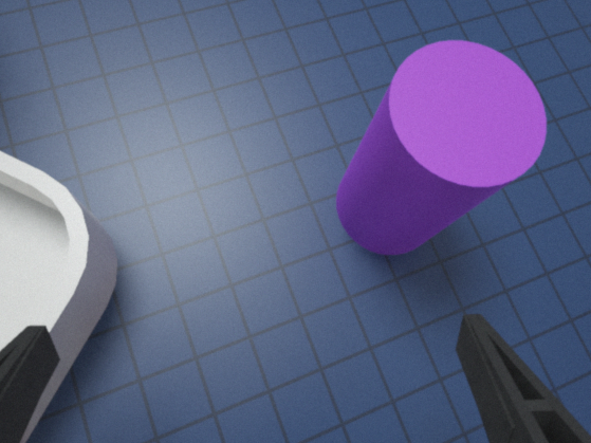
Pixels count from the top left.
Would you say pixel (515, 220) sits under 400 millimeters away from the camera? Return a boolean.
True
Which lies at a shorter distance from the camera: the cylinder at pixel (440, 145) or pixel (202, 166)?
I'd say the cylinder at pixel (440, 145).
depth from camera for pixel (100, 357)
Depth: 15.8 centimeters.
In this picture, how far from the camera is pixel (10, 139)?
Pixel (10, 139) sits about 17.7 centimeters away.
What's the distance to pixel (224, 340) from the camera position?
About 16.3 centimeters from the camera.
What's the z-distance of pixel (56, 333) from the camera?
Around 13.3 centimeters.
